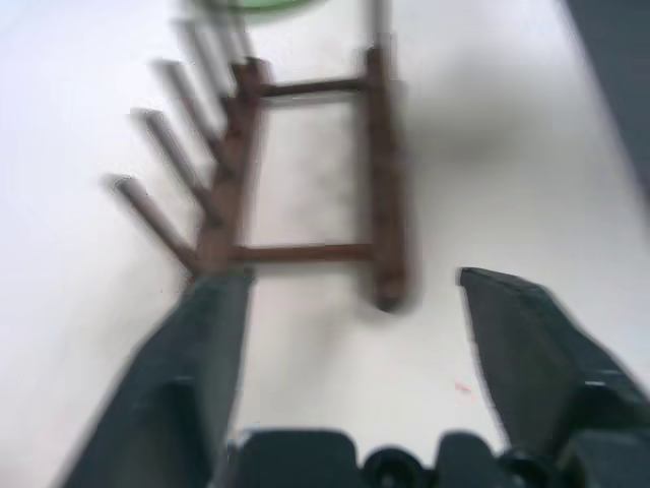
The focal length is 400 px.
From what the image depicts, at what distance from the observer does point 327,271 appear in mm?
218

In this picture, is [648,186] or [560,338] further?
[648,186]

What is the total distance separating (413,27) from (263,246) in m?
0.223

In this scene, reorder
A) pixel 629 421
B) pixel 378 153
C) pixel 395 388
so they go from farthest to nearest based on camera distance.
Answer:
pixel 378 153
pixel 395 388
pixel 629 421

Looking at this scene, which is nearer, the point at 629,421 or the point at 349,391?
the point at 629,421

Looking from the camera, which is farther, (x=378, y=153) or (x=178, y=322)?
(x=378, y=153)

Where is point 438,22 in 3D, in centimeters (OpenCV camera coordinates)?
(9.1, -17.9, 31.8)

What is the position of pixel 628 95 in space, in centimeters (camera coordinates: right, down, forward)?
(19.2, -9.6, 25.1)

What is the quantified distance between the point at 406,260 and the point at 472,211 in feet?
0.181

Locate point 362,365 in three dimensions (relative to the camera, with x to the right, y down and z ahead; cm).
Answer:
(1.7, 5.6, 18.8)

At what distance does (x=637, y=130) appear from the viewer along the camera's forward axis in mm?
236

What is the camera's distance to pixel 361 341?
0.639 feet

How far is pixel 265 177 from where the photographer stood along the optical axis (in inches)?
10.38

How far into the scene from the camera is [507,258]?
206 mm

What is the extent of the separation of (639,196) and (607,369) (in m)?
0.198

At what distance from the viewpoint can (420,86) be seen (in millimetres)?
284

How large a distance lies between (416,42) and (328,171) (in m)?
0.141

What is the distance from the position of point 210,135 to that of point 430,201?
147 mm

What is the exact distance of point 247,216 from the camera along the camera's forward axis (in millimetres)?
249

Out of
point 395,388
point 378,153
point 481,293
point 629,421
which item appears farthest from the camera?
point 378,153

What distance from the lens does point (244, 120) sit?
27.6 cm

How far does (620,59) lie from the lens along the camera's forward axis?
267mm

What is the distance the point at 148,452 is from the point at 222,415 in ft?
0.057
